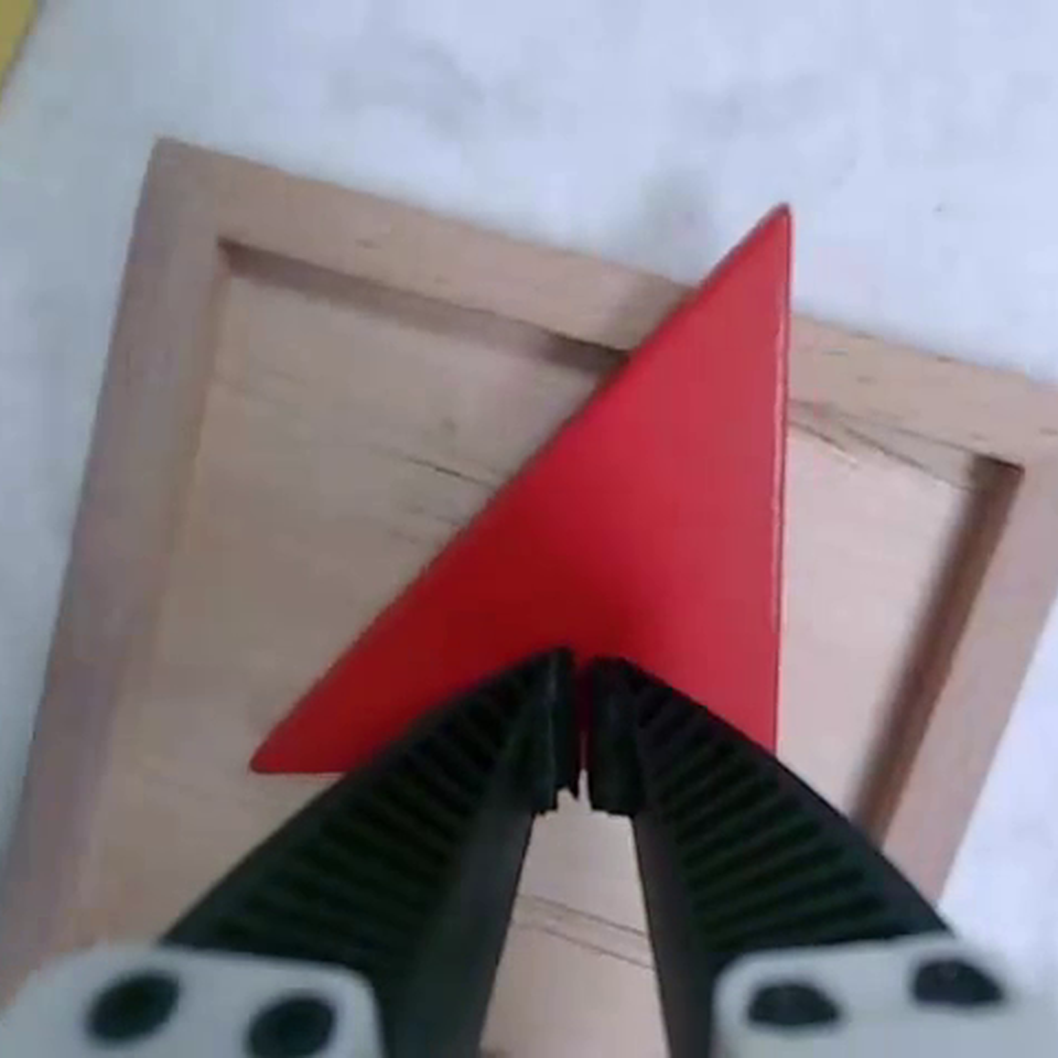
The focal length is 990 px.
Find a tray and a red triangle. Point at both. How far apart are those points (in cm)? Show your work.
Tray: pixel (173, 333), depth ≈ 12.5 cm
Red triangle: pixel (624, 508), depth ≈ 12.3 cm
Difference across the image ≈ 6.1 cm
Depth difference = 12.5 - 12.3 = 0.2 cm
Total distance = √(difference across the image² + depth difference²) = √(6.1² + 0.2²) = 6.1 cm
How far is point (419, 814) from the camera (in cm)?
9.6
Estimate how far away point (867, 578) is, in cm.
13.0
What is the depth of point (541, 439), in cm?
12.7
